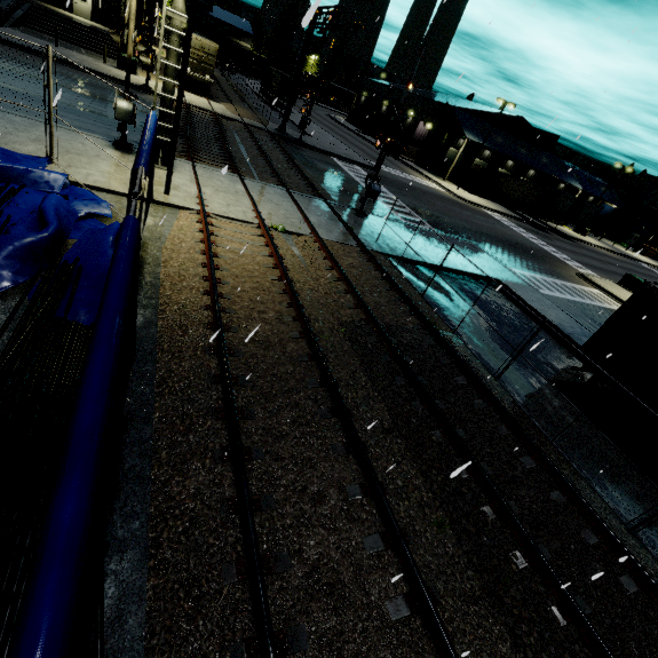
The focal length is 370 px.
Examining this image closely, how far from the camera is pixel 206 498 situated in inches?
190

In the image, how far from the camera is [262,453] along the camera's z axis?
566 cm

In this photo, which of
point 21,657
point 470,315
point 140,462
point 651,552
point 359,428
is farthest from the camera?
point 470,315

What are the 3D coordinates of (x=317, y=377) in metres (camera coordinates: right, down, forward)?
(-0.25, 0.99, 7.57)

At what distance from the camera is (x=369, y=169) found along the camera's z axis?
113 ft

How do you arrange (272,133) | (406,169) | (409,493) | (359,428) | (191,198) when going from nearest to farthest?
(409,493) → (359,428) → (191,198) → (272,133) → (406,169)

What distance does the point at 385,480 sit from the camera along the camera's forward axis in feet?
20.2

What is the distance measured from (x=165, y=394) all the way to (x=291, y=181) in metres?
16.8

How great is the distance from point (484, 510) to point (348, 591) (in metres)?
3.06

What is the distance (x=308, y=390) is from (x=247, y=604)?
3616 millimetres

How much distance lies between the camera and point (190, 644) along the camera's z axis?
146 inches

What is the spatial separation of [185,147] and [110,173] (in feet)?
22.9

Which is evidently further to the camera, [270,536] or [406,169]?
[406,169]

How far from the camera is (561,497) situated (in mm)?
7475

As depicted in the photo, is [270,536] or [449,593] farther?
[449,593]

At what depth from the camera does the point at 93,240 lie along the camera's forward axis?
26.9ft

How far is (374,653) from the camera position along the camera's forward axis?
166 inches

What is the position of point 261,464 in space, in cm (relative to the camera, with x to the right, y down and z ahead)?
(-102, 202, 551)

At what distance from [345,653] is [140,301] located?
6.83 meters

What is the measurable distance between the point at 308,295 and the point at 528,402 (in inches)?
265

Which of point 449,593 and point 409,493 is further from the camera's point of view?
point 409,493

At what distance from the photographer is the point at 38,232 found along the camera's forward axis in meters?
7.17

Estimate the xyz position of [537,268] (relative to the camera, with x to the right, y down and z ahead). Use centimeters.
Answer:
(1446, -425, 2601)
